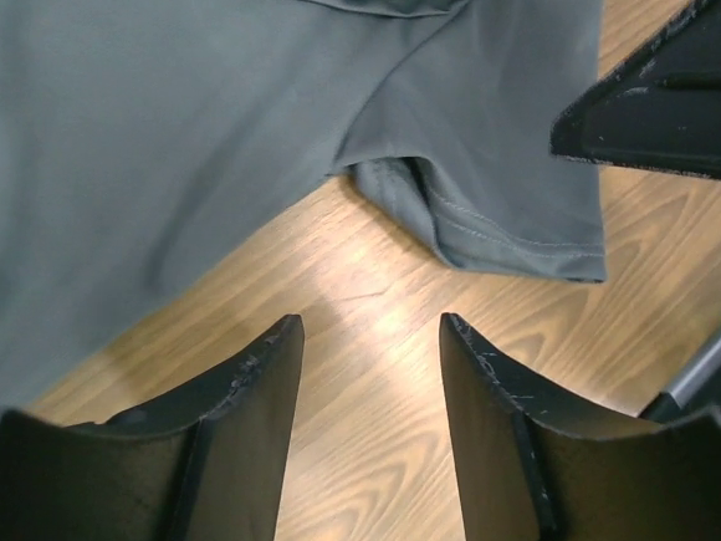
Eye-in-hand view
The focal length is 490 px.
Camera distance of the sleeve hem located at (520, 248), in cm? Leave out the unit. 21.4
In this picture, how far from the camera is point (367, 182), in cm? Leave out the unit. 19.5
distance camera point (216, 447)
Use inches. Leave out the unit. 2.8
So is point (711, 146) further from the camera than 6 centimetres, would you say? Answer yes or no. Yes.
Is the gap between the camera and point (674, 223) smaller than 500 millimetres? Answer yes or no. Yes.
